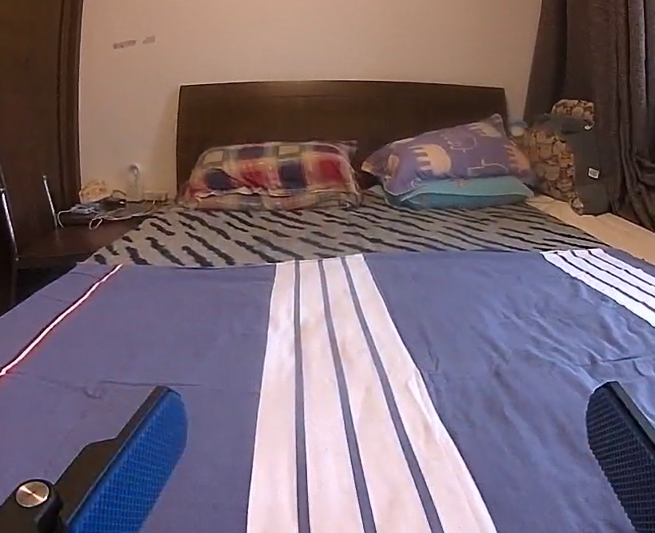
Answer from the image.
nearer of point (217, 142) and point (594, 204): point (594, 204)
farthest of point (357, 238) and point (196, 66): point (196, 66)
depth of point (573, 129) (m): 1.69
true distance point (357, 238) to point (594, 204) (m): 0.91
point (389, 103) depth from viewpoint (m): 2.02
camera depth of point (87, 6) (m): 1.92
point (217, 142) to point (573, 129) dist (m): 1.46
Distance (point (87, 6), point (389, 103)) (m): 1.53
